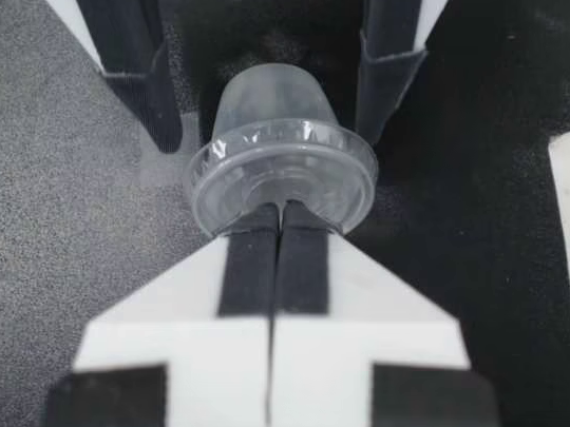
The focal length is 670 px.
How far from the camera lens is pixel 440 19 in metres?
0.187

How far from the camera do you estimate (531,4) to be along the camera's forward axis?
7.20 inches

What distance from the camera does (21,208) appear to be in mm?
199

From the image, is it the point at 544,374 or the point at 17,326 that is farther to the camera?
the point at 17,326

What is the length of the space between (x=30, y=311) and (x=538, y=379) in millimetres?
137

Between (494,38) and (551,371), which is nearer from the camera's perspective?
(551,371)

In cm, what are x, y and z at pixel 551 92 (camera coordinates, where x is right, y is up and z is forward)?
(6.9, 3.1, 17.6)

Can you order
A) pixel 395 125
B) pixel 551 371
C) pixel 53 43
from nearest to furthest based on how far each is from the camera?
pixel 551 371, pixel 395 125, pixel 53 43

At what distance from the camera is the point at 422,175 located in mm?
178

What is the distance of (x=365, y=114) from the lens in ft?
0.518

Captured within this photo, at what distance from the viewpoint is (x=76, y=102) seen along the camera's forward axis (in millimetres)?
203

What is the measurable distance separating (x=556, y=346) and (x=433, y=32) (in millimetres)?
89

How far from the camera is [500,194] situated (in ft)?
0.567

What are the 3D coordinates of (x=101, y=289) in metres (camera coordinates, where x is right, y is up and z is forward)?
(-0.051, -0.021, 0.188)

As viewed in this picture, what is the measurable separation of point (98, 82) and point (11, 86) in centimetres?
3.0

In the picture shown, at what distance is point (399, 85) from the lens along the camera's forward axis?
14.8cm

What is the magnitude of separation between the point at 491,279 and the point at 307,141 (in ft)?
0.214

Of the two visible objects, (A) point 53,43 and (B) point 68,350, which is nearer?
(B) point 68,350

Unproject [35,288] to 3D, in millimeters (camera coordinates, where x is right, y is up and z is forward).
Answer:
(-72, -22, 192)

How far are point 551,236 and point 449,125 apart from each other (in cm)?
3.9

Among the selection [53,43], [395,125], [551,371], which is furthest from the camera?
[53,43]

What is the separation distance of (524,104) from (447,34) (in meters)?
0.029

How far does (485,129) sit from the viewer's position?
177 millimetres
